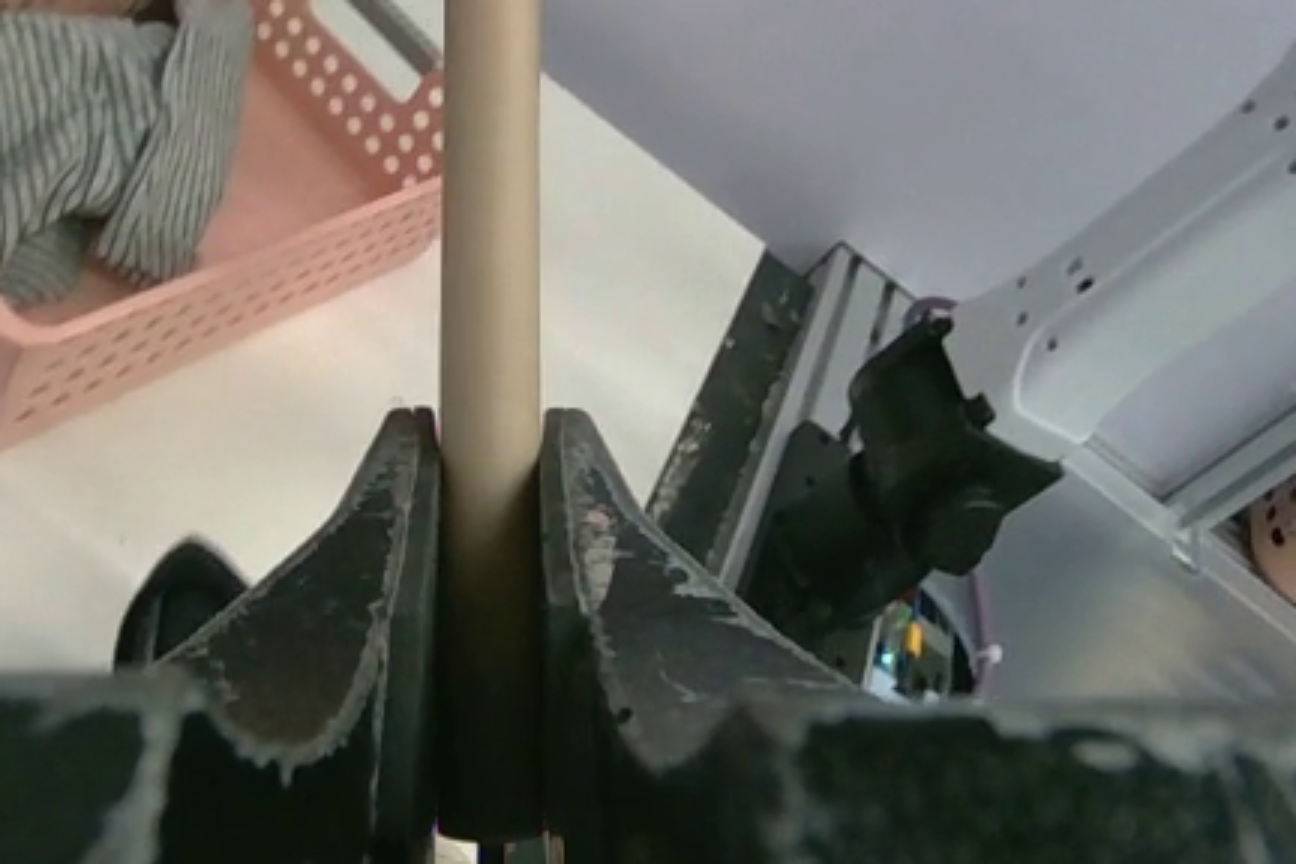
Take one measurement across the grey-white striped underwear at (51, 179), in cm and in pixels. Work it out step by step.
Physical span ≈ 11.4 cm
Edge pixels: (39, 14), (60, 292)
Apparent span = √((60 − 39)² + (292 − 14)²) = 279 px
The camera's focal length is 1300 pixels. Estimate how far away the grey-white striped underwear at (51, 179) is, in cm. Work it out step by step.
Depth = focal length × physical span ÷ apparent span = 1300 × 11.4 ÷ 279 = 53.1 cm
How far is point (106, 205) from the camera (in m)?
0.523
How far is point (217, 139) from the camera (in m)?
0.582
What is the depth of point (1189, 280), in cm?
48.7
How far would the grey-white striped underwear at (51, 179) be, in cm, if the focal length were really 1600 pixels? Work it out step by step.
Depth = focal length × physical span ÷ apparent span = 1600 × 11.4 ÷ 279 = 65.4 cm
